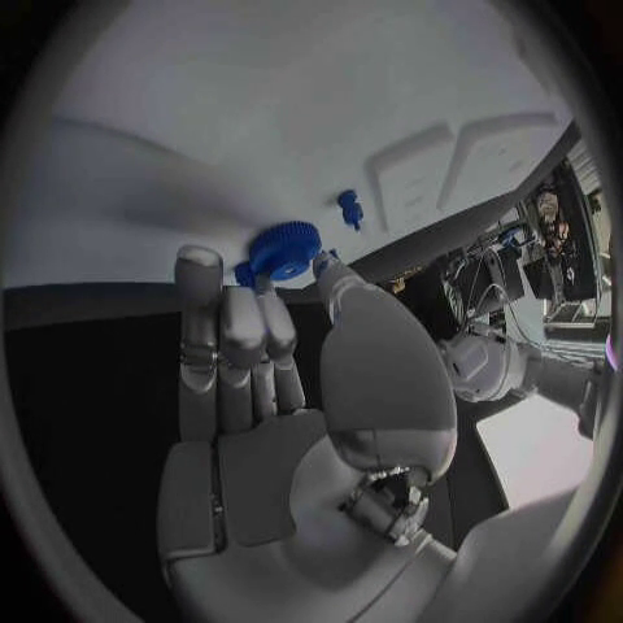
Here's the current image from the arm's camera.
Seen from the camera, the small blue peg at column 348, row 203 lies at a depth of 10.2 cm.
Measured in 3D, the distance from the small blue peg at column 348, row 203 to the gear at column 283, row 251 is 5.3 cm.
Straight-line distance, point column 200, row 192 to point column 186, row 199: 0.8 cm.
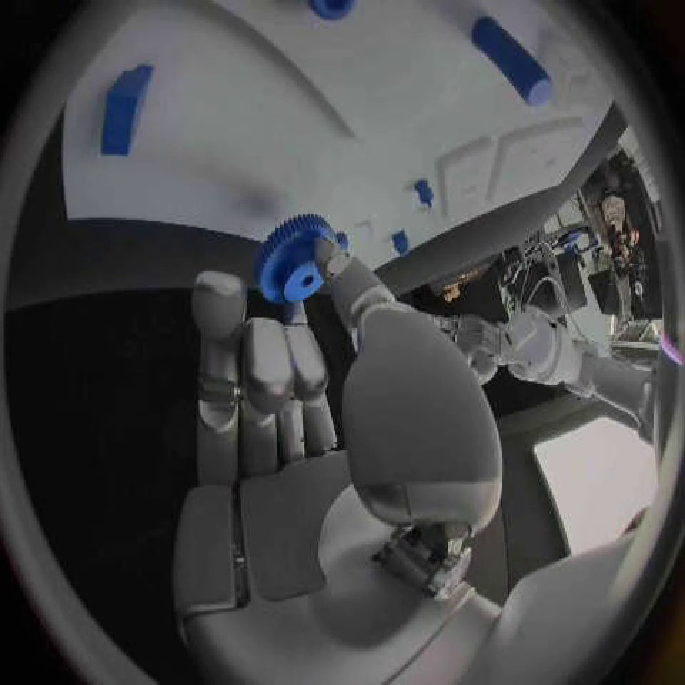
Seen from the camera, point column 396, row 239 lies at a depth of 23.6 cm.
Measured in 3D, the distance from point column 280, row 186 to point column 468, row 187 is 19.0 cm.
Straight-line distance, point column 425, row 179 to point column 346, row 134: 9.6 cm.
